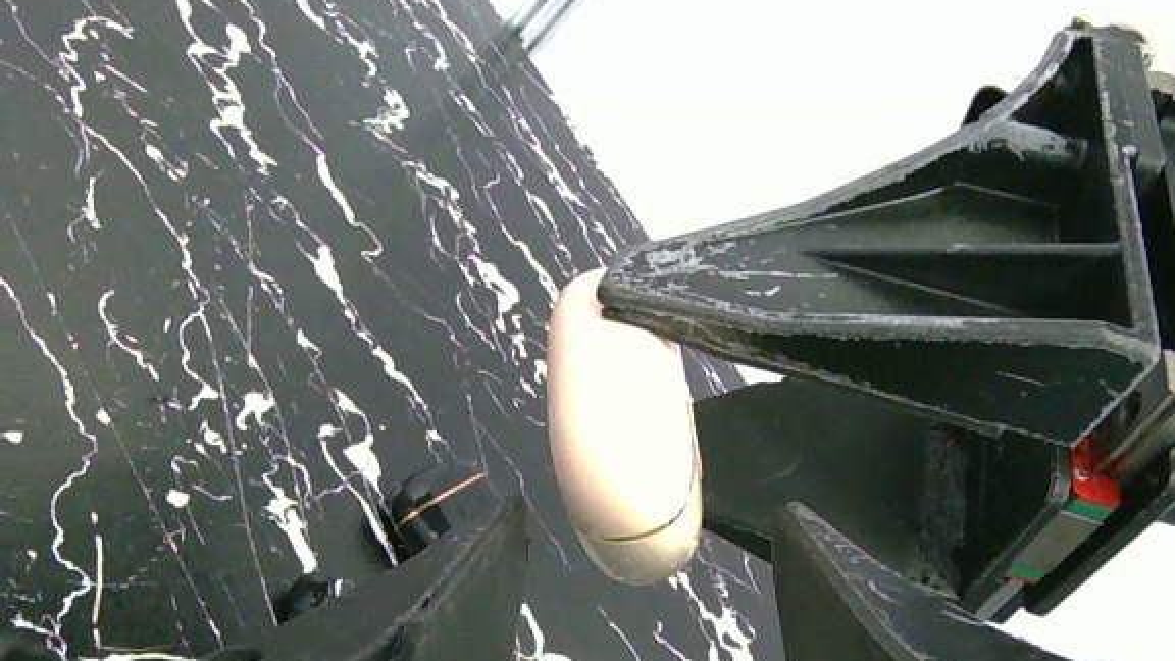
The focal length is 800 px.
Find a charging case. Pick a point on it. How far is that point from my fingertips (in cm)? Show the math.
Where the fingertips would meet: pixel (645, 525), depth ≈ 14.9 cm
Charging case: pixel (623, 435), depth ≈ 12.2 cm
Ahead = object depth − fingertip depth = 12.2 − 14.9 = -2.7 cm
Right of the fingertips ≈ -0.3 cm
Down from the fingertips ≈ -1.7 cm
Straight-line distance = √(ahead² + right² + down²) = √((-2.7)² + (-0.3)² + (-1.7)²) = 3.2 cm
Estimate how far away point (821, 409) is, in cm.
18.0
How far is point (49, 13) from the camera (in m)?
0.346
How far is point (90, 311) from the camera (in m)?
0.283
